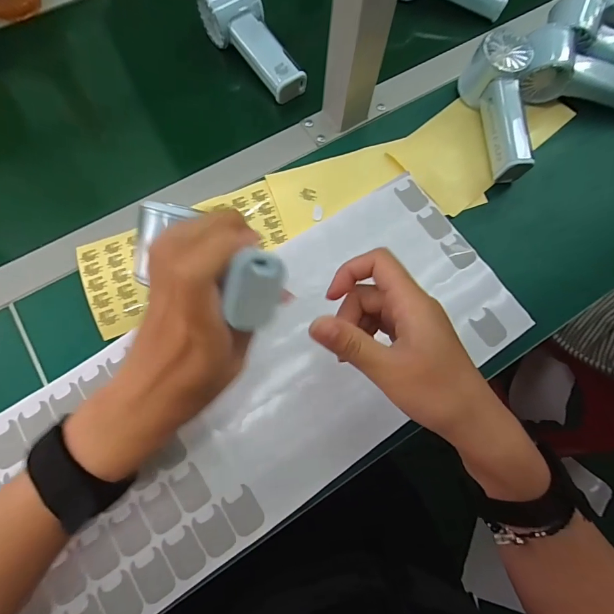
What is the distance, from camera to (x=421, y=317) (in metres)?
0.216

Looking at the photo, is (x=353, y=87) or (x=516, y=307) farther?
(x=353, y=87)

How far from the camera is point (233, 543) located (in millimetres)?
285

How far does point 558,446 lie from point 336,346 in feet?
3.822

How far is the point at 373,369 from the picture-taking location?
214mm

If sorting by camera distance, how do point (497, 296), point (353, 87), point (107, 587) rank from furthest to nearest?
point (353, 87), point (497, 296), point (107, 587)

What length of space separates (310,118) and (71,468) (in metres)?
0.400

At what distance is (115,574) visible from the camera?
279mm

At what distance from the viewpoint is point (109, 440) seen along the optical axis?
209 mm

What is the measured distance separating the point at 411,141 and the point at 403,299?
27.7 cm

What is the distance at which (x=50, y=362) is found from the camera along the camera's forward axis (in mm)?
338

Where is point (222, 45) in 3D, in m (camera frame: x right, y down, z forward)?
(-0.101, -0.313, 0.448)

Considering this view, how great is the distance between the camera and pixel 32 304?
34.9 centimetres

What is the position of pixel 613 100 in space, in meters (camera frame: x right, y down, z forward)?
(0.345, -0.233, 0.421)

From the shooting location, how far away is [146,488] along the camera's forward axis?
0.968ft

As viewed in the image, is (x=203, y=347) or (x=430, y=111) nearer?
(x=203, y=347)

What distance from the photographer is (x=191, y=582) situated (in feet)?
0.919

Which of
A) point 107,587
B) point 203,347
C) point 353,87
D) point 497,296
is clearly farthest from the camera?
point 353,87

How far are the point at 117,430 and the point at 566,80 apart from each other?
0.542 meters

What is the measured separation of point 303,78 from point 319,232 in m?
0.190

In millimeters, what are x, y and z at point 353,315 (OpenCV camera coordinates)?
(32, 6, 255)

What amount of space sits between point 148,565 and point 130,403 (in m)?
0.161

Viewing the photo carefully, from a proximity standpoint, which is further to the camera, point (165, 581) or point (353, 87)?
point (353, 87)
